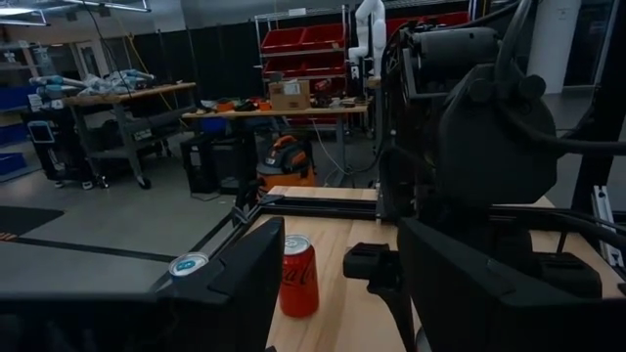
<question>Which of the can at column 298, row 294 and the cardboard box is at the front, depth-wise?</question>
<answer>The can.</answer>
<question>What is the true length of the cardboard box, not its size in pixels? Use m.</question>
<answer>0.36 meters.</answer>
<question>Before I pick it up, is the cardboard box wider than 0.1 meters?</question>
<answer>Yes.</answer>
